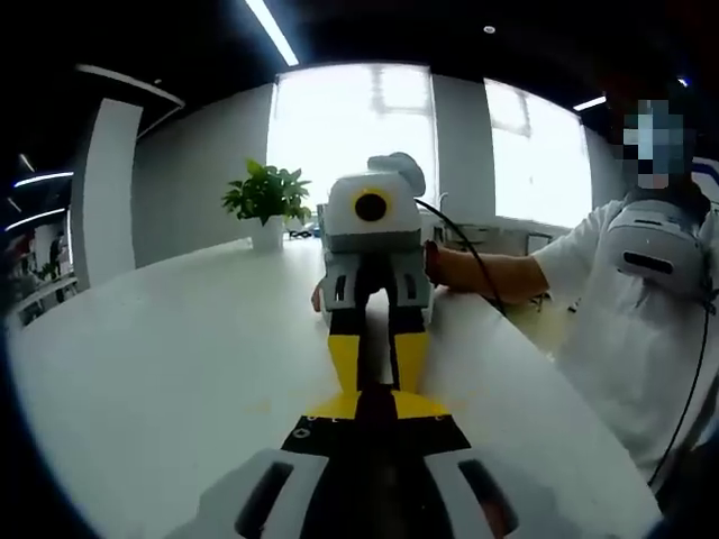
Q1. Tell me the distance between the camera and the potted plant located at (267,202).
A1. 776 mm

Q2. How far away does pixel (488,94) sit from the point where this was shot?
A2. 1859 mm

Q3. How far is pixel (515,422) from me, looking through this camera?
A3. 112 mm

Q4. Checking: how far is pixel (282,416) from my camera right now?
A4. 124 mm

